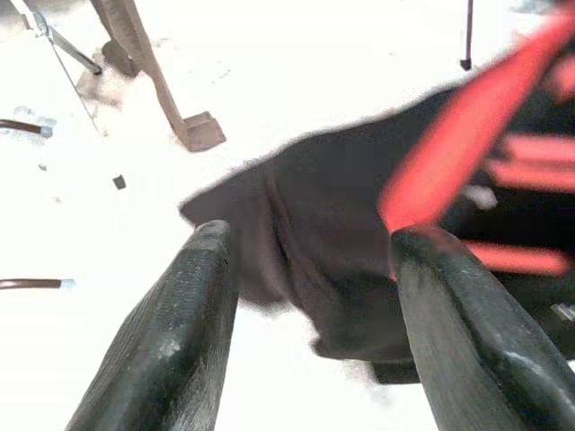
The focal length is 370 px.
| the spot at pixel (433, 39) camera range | 49 inches |
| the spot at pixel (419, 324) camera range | 3 inches |
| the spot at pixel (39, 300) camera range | 31 inches |
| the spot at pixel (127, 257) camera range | 33 inches |
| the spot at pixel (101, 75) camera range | 45 inches |
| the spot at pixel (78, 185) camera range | 37 inches |
